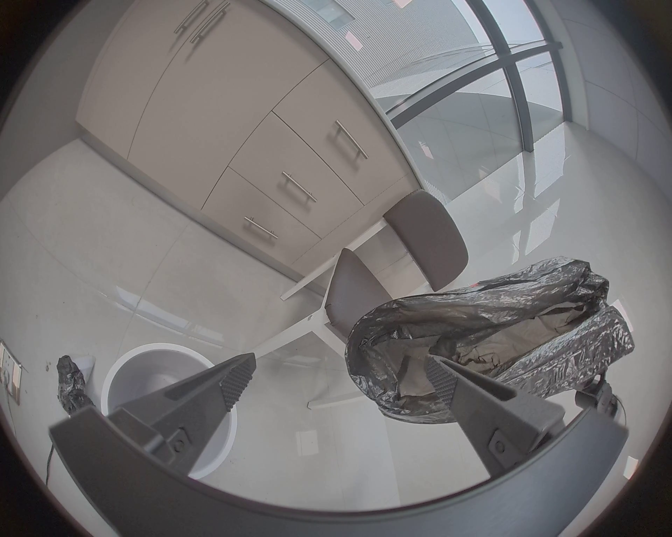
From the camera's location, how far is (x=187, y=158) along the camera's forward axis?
16.77 inches

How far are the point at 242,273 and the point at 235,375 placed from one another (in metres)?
0.76

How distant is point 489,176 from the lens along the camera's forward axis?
1.11 meters

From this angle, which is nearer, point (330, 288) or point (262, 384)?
point (330, 288)

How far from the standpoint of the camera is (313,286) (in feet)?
3.42

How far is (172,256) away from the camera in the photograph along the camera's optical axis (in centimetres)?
50.3

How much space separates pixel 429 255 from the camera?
625 mm

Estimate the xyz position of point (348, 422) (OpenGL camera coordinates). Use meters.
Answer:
(0.060, -0.741, -0.703)

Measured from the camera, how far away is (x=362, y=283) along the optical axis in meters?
0.52

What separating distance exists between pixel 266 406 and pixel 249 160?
2.657 ft

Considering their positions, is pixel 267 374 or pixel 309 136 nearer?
pixel 309 136

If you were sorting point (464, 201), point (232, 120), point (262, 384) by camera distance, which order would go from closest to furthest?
point (232, 120), point (262, 384), point (464, 201)

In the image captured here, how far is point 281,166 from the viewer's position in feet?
1.70

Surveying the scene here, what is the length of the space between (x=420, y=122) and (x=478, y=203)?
0.76 metres

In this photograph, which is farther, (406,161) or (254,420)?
(406,161)

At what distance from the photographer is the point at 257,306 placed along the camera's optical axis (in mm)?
717

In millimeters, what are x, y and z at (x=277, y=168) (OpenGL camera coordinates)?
(-187, 323, -518)

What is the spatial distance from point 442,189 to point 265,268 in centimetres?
134.0

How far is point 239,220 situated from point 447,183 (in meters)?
1.39

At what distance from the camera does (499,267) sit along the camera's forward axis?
0.86 metres

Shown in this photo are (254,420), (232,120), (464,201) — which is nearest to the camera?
(232,120)

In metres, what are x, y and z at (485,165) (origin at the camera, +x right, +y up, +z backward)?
(1.173, 0.807, -1.033)

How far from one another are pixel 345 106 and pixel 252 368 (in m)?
0.61
